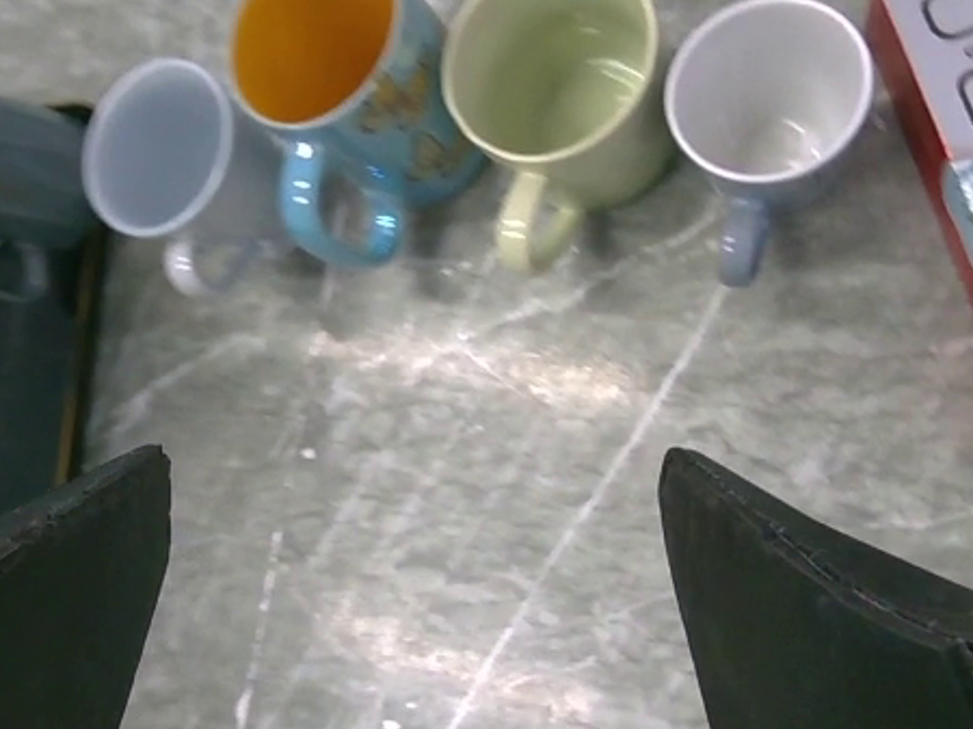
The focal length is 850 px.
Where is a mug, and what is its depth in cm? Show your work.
Position in the image: (338, 42)
Opposite edges: (270, 131), (437, 66)
Size in pixels = sqrt((437 - 270)**2 + (131 - 66)**2) = 179 px
Physical size ~ 7.4 cm
Distance = focal length * physical size / size in pixels = 850 * 7.4 / 179 = 35.1 cm
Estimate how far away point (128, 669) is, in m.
0.128
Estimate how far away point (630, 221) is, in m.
0.399
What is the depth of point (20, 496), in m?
0.524
